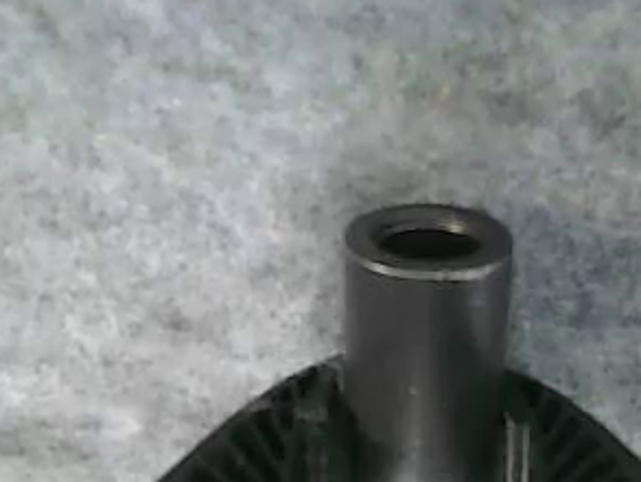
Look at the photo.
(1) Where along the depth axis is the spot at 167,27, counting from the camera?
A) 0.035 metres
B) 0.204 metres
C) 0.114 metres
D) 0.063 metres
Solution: C
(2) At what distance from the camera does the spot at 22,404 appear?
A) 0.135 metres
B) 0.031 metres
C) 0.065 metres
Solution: A
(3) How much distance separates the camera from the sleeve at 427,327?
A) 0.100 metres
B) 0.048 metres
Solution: A
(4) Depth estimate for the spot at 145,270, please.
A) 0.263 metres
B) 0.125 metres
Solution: B
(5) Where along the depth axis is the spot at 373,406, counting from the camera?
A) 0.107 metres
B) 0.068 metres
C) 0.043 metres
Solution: A
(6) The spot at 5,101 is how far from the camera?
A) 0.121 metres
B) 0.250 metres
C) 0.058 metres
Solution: A
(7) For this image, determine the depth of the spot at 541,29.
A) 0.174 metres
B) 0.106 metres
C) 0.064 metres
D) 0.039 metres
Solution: B
